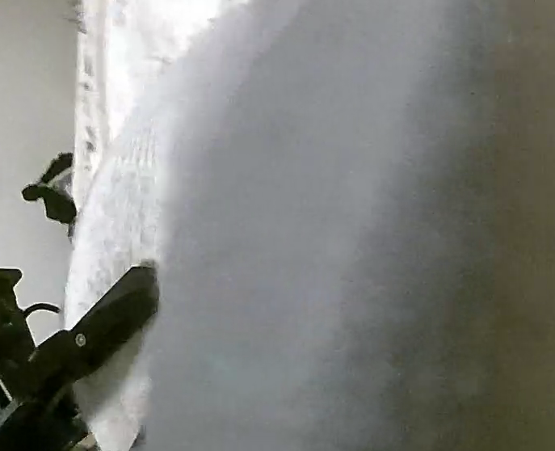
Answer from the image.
Question: is pixel (3, 124) closer than 0.63 meters to the camera
Answer: no

Question: how far is it pixel (3, 124) to pixel (26, 22)
Tell me briefly.
Answer: 0.42 meters or so.

Question: Give me the range from the camera to pixel (26, 22). Tell me briefly.
Answer: Depth: 1.63 meters.

Question: what is distance of pixel (6, 85) to the camera
Tell me briefly.
Answer: Around 1.59 meters.

Question: Is pixel (28, 175) in excess of 0.7 meters from the lens?
Answer: yes

Question: I want to know how far pixel (31, 232) is from the camera. Answer in a sentence.
Answer: Its depth is about 1.60 meters.

Question: Can you estimate how far pixel (31, 232) is from pixel (6, 85)? Answer in a sentence.
Answer: It comes to 0.56 meters.

Question: distance camera pixel (46, 126)
Answer in a sentence.
Answer: The depth is 1.66 meters.

